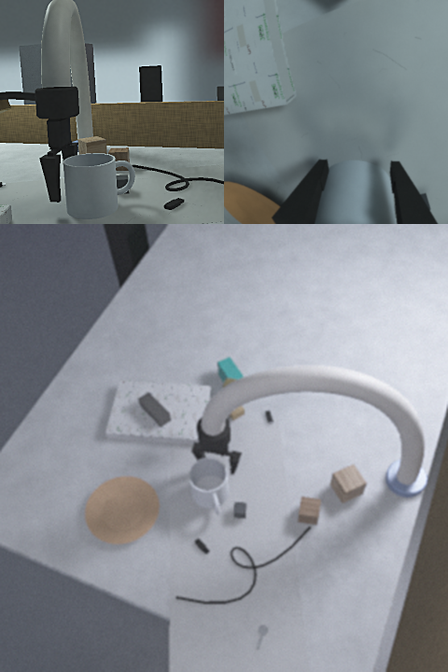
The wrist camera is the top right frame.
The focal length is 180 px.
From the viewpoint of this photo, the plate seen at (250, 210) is 11.2 in away.
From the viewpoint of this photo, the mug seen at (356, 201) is 5.6 in away.
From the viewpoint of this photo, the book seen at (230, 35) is 5.4 in away.
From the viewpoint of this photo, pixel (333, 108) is 6.9 in away.
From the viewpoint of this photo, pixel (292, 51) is 6.3 in away.
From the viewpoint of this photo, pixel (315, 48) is 6.1 in away.
